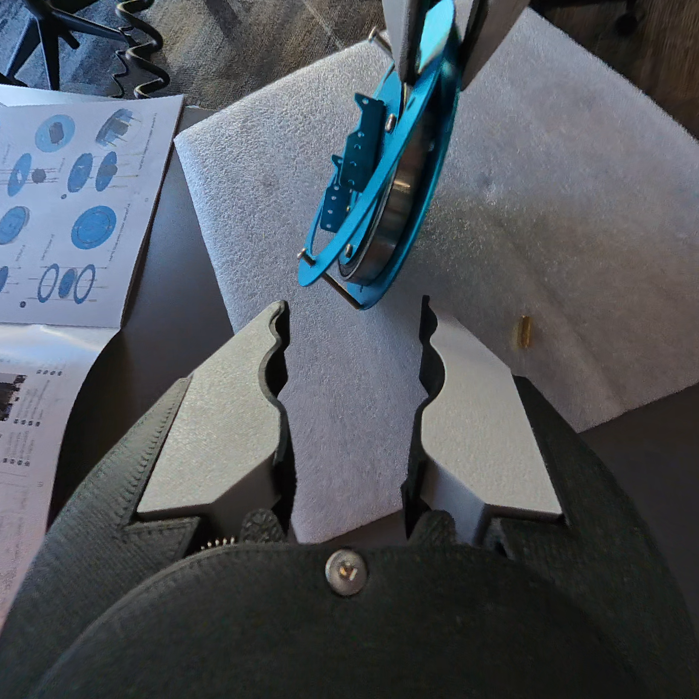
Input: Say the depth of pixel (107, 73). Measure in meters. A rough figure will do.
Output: 1.46
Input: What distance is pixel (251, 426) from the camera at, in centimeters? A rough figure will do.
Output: 8
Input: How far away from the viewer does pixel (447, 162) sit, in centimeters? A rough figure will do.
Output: 21
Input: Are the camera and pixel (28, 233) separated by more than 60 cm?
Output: nope
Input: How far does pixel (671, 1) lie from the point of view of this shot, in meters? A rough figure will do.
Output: 0.93
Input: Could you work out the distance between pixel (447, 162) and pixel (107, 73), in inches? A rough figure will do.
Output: 79
